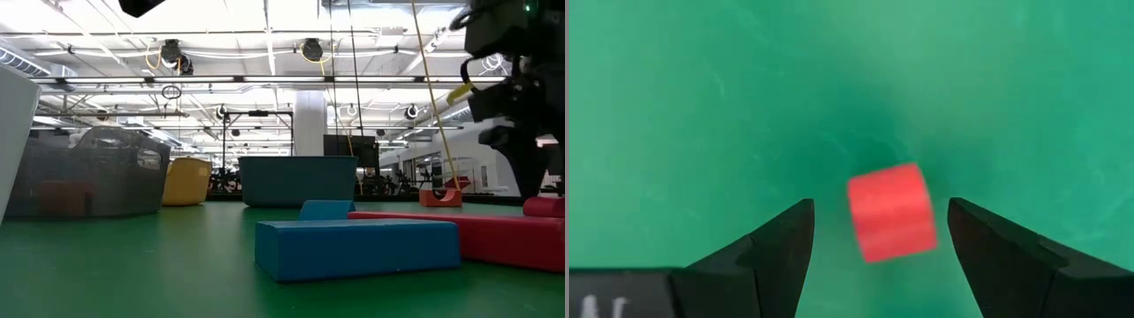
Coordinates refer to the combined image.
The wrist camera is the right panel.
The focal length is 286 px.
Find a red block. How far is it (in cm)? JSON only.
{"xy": [891, 212], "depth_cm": 8.9}
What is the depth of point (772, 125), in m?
0.111
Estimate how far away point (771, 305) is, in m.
0.066
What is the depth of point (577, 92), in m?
0.108
